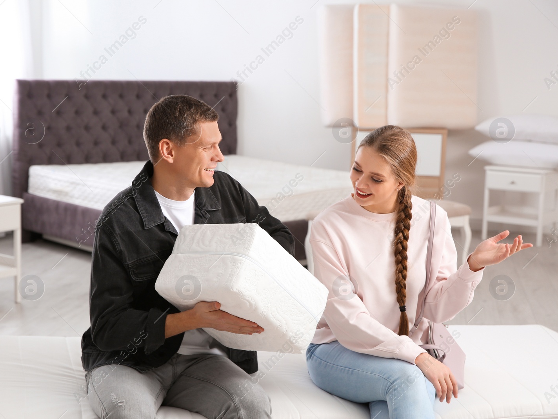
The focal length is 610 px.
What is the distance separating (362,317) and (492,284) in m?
2.22

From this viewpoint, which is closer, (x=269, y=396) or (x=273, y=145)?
(x=269, y=396)

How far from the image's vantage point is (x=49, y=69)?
15.9ft

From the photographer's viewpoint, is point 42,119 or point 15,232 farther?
point 42,119

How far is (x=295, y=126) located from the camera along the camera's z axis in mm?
4965

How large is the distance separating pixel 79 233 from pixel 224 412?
2.62 m

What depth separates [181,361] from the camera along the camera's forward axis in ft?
4.78

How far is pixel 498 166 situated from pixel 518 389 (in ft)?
10.2

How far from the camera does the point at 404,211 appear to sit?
157 centimetres

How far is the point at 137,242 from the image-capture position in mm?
1381

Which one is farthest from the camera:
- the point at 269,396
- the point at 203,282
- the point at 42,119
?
the point at 42,119

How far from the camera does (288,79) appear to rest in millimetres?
4901

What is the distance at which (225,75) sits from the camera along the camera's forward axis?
4.98 m

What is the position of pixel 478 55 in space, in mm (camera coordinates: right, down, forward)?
(1505, -1159, 4675)

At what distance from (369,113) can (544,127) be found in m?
1.21

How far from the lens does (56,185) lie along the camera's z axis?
3.83 meters

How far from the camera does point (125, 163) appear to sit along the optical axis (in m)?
4.34

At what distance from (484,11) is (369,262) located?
146 inches

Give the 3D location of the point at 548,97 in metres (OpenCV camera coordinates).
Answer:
(2.01, -0.83, 4.62)

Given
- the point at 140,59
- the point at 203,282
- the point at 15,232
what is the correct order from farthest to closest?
the point at 140,59, the point at 15,232, the point at 203,282

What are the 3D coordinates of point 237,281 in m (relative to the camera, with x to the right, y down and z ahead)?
(-0.08, 0.14, 1.20)

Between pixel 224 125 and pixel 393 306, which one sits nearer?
pixel 393 306

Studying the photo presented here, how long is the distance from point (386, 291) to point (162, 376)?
58 centimetres
